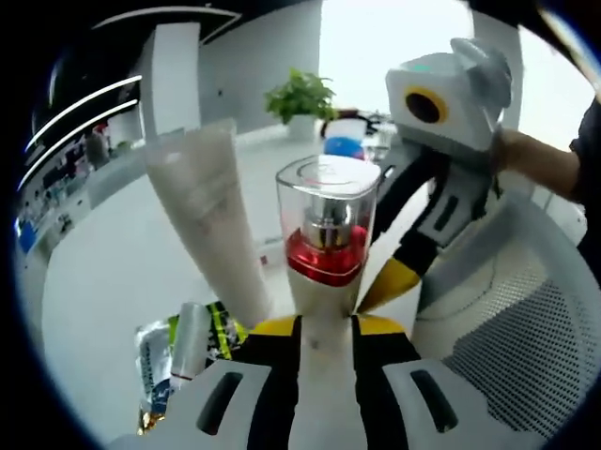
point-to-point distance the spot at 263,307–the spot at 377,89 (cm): 226.3
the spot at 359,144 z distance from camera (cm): 57.3
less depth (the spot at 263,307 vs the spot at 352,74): spot at 263,307
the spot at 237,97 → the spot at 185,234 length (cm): 299.1
